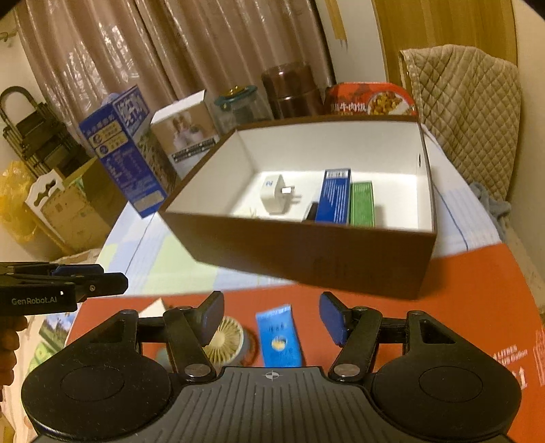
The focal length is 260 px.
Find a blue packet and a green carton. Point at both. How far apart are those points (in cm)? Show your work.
Blue packet: pixel (280, 337), depth: about 28.0 cm
Green carton: pixel (362, 203), depth: about 31.0 cm
Difference across the image: about 19.2 cm
Depth difference = 31.0 - 28.0 = 3.0 cm
Total distance = sqrt(difference across the image^2 + depth difference^2) = sqrt(19.2^2 + 3.0^2) = 19.4 cm
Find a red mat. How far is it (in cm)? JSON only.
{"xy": [470, 300], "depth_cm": 23.1}
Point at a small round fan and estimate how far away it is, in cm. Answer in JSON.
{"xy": [227, 339], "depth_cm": 26.9}
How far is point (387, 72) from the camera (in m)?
0.485
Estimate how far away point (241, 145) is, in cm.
49.3
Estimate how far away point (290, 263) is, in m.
0.297
